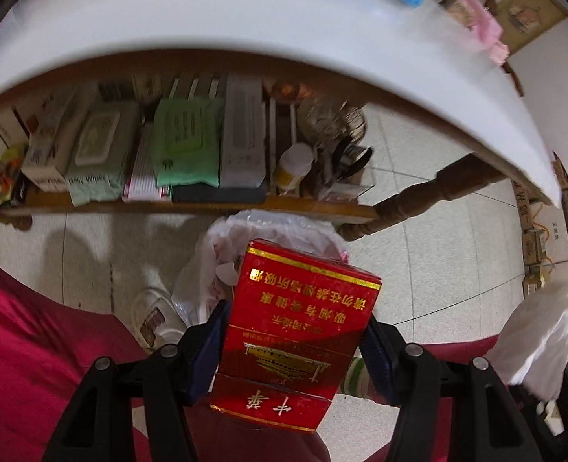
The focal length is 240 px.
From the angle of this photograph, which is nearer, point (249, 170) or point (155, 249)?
point (249, 170)

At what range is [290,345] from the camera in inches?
3.53

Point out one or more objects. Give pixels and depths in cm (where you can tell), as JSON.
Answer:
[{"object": "plastic bag", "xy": [254, 233]}, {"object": "red box", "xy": [295, 339], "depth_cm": 9.0}]

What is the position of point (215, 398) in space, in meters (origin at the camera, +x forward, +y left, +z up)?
(0.089, 0.032, -0.077)

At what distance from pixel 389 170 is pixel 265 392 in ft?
2.637

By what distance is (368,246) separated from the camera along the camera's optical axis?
647mm

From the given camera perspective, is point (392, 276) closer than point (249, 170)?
No

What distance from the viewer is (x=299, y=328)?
0.294ft

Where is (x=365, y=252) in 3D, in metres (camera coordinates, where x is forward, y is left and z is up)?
(0.640, -0.225, -0.058)

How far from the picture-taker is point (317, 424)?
87mm

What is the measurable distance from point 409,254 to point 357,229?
0.914ft

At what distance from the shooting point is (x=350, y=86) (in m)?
0.067

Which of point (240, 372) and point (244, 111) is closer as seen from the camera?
point (240, 372)

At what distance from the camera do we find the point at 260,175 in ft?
1.140

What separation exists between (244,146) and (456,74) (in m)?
0.304

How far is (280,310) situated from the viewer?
89mm

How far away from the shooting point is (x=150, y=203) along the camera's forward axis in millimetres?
338

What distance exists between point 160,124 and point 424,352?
0.405m
